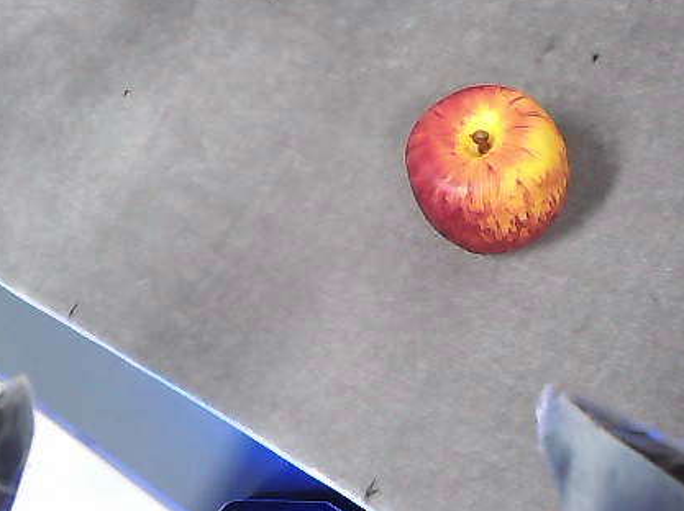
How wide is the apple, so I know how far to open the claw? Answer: about 2.6 in
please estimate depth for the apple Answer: about 12.3 in
